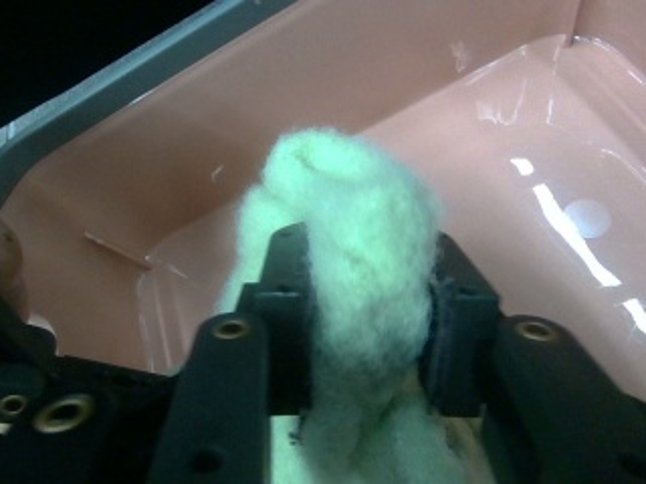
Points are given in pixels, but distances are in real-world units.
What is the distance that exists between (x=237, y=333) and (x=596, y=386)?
0.050 meters

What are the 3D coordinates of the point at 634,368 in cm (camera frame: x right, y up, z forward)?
(10.3, -4.2, 14.6)

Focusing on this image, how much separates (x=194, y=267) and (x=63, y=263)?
0.057 meters

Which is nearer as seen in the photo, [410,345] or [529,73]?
[410,345]

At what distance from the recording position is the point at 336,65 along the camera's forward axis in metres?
0.177

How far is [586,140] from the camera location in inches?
6.96

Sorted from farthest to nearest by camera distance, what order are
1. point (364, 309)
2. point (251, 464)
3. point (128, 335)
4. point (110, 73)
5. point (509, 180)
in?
point (128, 335), point (509, 180), point (110, 73), point (364, 309), point (251, 464)

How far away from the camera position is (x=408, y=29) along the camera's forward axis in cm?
17.4

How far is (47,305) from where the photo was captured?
0.171m

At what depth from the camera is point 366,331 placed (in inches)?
3.08

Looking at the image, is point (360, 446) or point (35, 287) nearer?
point (360, 446)

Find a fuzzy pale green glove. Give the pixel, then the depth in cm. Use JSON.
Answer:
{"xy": [352, 202], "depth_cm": 8.1}

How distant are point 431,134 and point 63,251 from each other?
16.9cm

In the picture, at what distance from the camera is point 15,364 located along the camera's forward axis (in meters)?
0.074

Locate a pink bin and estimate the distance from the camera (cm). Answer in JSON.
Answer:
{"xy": [542, 152], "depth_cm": 18.1}

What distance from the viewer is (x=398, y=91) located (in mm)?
199

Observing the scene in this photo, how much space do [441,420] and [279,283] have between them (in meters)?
0.039

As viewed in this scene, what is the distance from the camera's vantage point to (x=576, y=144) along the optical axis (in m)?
0.178

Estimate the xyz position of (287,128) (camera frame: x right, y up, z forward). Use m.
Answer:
(-0.016, 0.051, 0.195)
